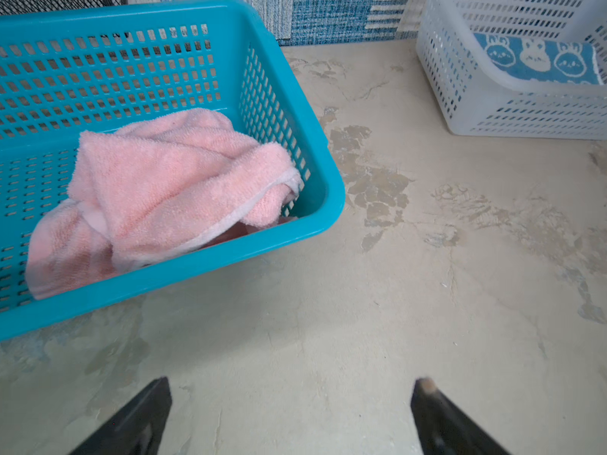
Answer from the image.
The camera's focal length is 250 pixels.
Relative to the plain pink towel at column 170, row 179, the teal basket at column 44, row 76 is on the left in the image.
Vertical direction of the teal basket at column 44, row 76 from the plain pink towel at column 170, row 179 in the frame: up
